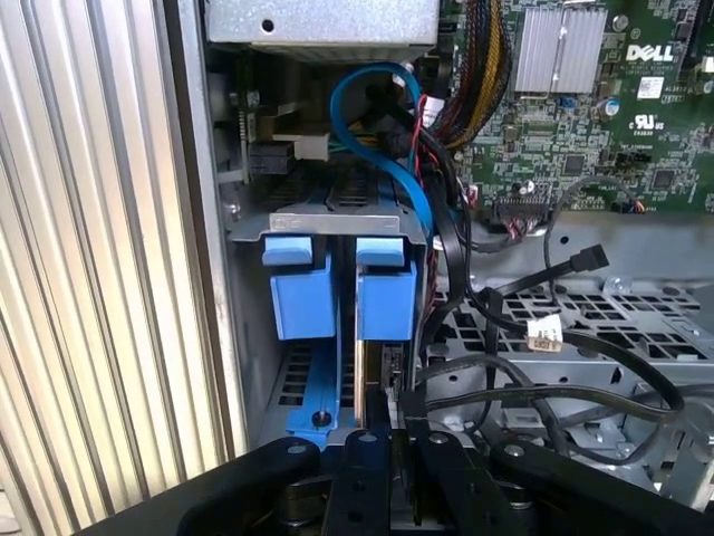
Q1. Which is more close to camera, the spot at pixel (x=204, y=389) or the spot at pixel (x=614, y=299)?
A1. That's the spot at pixel (x=614, y=299).

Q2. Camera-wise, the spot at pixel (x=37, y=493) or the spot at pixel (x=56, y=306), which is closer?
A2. It's the spot at pixel (x=56, y=306).

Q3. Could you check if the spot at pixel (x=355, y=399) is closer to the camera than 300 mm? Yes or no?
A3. Yes.

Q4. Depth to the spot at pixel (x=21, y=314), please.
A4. I'd estimate 342 mm.

